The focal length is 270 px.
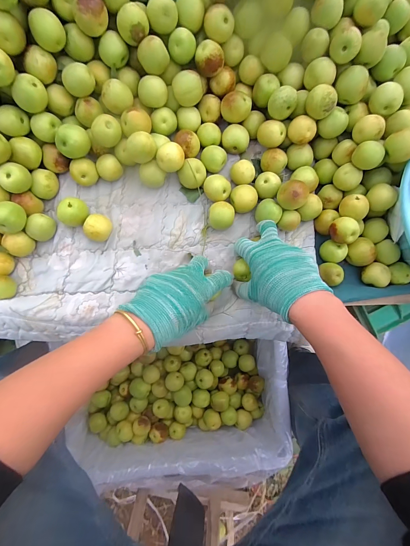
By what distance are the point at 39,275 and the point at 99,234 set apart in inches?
4.14

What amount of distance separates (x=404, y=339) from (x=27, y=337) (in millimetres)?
764

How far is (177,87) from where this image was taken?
34.5 centimetres

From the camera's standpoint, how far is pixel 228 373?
23.38 inches

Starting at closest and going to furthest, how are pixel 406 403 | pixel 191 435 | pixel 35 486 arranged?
pixel 406 403 → pixel 35 486 → pixel 191 435

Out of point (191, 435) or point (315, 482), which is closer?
point (315, 482)

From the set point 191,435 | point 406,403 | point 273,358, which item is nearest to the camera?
point 406,403

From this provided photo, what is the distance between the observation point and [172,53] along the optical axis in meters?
0.338

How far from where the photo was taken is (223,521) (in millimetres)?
657

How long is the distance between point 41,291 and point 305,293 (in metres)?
0.335

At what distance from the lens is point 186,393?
543mm

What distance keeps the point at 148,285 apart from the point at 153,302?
0.082ft

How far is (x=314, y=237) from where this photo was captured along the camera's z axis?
397 mm

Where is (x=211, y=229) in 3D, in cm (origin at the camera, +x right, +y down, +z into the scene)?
(0.9, -6.3, 38.7)

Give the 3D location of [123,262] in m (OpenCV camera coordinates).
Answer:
(-0.113, -0.015, 0.372)

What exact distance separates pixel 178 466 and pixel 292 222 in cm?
45.0

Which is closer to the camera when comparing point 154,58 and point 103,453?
point 154,58

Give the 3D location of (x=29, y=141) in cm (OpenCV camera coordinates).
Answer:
(-22.2, -16.7, 34.2)

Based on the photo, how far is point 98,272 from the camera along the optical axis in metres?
0.363

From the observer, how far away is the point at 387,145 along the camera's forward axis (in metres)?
0.341

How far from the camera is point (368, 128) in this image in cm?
34.2

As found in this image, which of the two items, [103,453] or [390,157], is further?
[103,453]

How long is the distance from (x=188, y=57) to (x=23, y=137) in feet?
0.760
